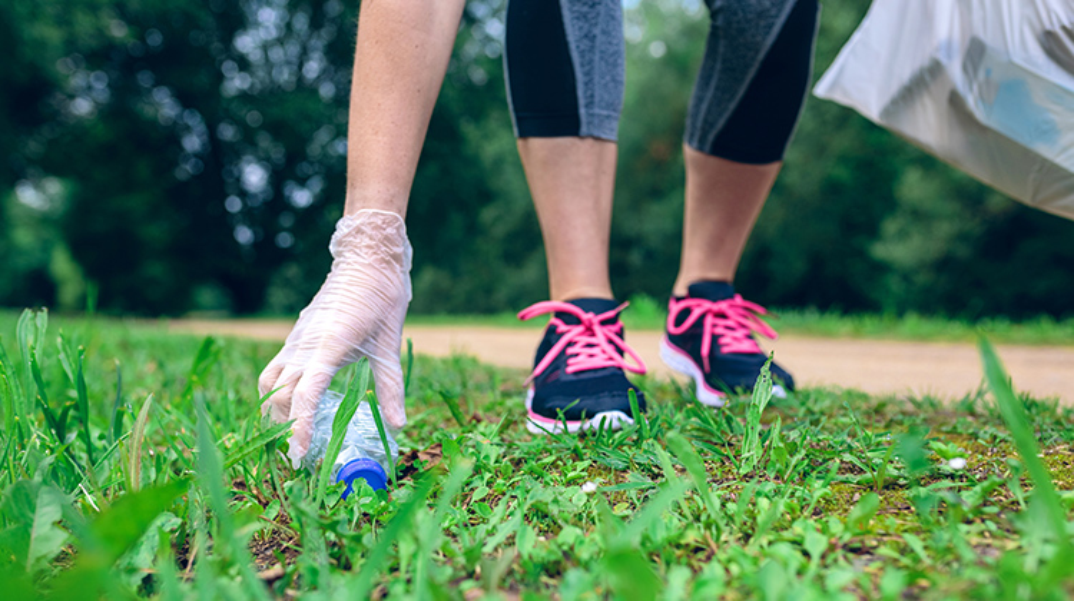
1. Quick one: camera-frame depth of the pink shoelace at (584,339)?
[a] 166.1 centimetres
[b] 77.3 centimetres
b
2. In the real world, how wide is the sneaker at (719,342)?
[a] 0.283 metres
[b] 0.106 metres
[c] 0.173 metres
b
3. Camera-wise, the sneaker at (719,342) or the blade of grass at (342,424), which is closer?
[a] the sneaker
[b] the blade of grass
b
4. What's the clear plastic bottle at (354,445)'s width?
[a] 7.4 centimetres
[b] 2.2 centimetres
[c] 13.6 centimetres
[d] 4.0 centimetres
a
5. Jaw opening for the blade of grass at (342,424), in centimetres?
0.9 centimetres
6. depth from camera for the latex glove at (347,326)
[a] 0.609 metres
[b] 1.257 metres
a
